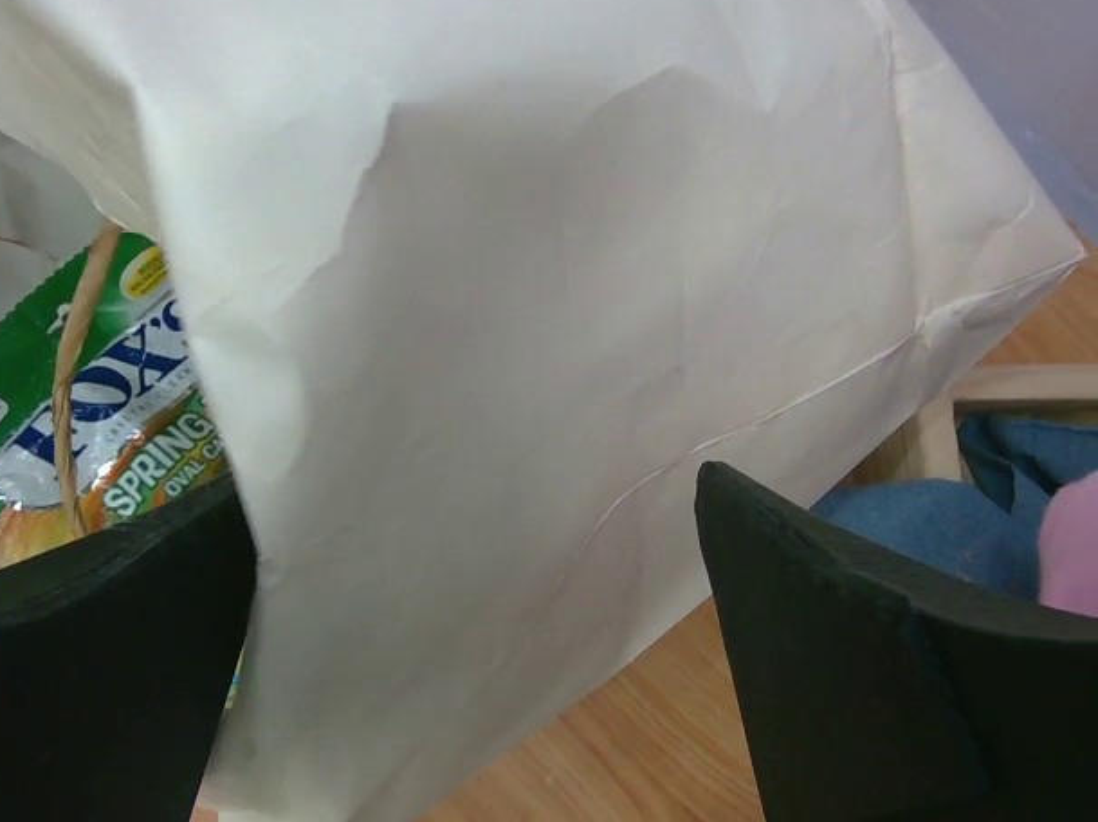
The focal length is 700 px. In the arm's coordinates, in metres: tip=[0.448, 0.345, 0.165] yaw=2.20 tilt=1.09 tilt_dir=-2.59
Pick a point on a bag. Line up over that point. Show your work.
Bag: at (530, 238)
Going straight down, the gripper lands at: (485, 479)
Error right in the image ≈ 0.008 m
Error up in the image ≈ 0.049 m
Image right, in the arm's axes = (cos(yaw), sin(yaw)) = (cos(2.20), sin(2.20)) = (-0.589, 0.808)
Image up, in the arm's axes = (-sin(yaw), cos(yaw)) = (-0.808, -0.589)
Move = error right × image right + error up × image up = 0.008 × (-0.589, 0.808) + 0.049 × (-0.808, -0.589) = (-0.044, -0.022) m
Target = tip + move = (0.448, 0.345) + (-0.044, -0.022) = (0.404, 0.323) m
Length of the move = √((-0.044)² + (-0.022)²) = 0.049 m
Lined up before the move (within 0.02 m)? 0.049 ≥ 0.02, so no
